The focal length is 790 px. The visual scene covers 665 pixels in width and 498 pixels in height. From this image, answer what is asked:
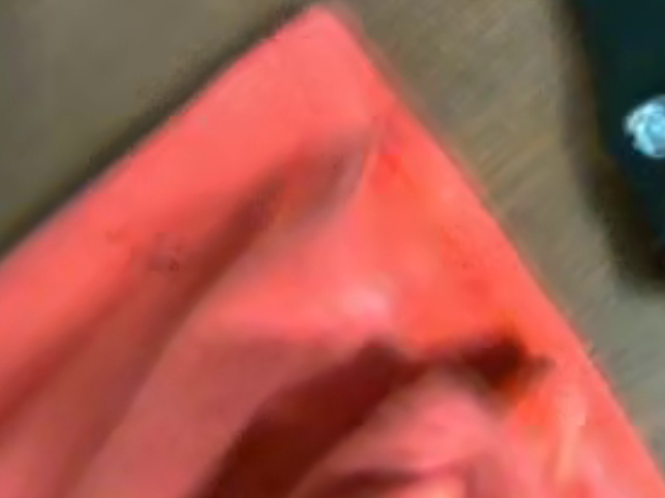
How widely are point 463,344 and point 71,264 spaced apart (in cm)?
8.4

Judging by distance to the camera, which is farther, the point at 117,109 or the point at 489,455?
the point at 117,109

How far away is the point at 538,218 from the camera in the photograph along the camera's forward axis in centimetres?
16.0

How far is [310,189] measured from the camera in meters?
0.160

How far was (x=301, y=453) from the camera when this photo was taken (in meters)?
0.159

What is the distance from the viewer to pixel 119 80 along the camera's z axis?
7.03 inches

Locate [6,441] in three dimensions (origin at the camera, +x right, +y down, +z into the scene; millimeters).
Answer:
(-71, 42, 170)

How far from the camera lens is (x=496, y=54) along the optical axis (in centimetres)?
16.0

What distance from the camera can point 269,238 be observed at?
0.156 metres

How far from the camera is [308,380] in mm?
158

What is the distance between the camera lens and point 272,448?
0.524ft

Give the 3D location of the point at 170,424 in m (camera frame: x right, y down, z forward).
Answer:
(-0.032, 0.035, 0.155)

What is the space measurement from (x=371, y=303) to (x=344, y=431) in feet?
0.090

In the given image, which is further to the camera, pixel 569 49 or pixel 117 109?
pixel 117 109

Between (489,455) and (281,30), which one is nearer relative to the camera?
(489,455)

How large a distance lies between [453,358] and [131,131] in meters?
0.087

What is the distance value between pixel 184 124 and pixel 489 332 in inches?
3.01

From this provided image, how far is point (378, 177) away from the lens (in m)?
0.161

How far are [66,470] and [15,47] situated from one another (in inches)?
3.76

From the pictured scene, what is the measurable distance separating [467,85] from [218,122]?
0.052 m

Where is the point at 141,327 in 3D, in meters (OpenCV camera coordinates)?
(-0.040, 0.017, 0.167)
